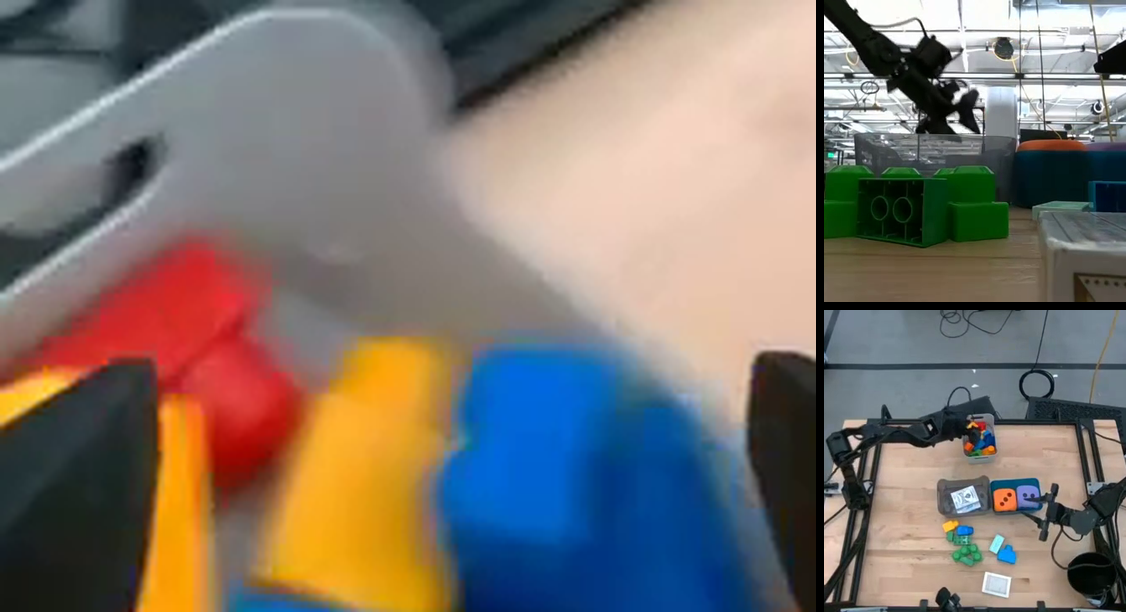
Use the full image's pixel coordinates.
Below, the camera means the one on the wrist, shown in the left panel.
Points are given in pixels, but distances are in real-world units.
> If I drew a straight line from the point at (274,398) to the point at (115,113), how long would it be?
Approximately 6.3 cm.
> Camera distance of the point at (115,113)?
It's roughly 18.2 cm from the lens.
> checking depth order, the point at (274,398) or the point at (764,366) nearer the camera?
The point at (764,366), it seems.
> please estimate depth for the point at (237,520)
22.3 cm from the camera.
